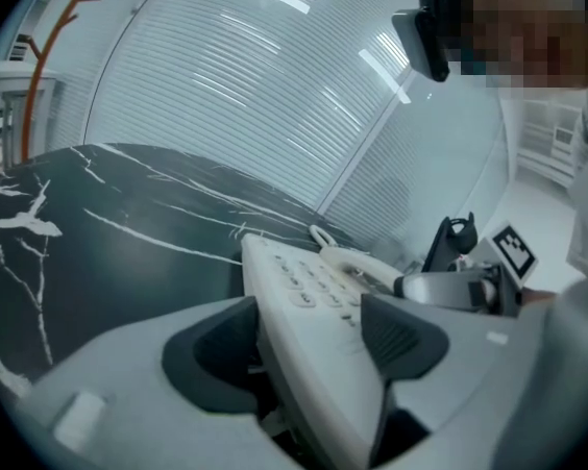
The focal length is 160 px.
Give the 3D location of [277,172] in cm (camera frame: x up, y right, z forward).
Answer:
(22.9, -6.0, 54.6)

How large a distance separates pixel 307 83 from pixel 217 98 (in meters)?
0.305

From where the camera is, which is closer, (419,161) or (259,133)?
(259,133)

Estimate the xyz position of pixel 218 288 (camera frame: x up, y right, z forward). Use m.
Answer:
(-0.051, -0.071, 0.139)

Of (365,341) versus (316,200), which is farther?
(316,200)

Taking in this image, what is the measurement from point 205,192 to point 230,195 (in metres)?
0.058

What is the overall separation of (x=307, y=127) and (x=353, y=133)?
0.193 meters

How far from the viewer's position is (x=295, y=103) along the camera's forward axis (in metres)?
0.434

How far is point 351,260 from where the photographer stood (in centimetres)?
13.9

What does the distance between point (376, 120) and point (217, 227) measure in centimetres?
70.1

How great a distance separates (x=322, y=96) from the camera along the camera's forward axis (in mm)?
429

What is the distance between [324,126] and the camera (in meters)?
0.489

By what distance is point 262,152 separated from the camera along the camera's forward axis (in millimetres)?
500

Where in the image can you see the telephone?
(310, 300)

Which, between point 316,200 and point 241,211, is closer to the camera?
point 241,211

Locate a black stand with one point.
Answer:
(455, 244)

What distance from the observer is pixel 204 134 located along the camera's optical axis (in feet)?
1.368

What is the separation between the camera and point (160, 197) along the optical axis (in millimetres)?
182

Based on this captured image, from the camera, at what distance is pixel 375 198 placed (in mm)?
674
